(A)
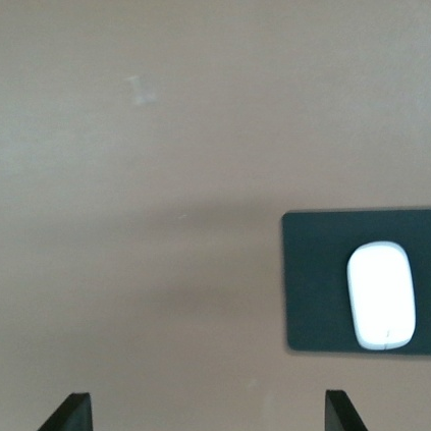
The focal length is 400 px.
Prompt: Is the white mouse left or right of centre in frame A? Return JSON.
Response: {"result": "right"}

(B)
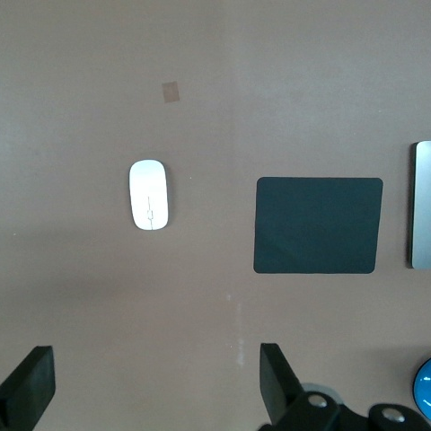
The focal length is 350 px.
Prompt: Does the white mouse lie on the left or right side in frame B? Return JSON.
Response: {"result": "left"}

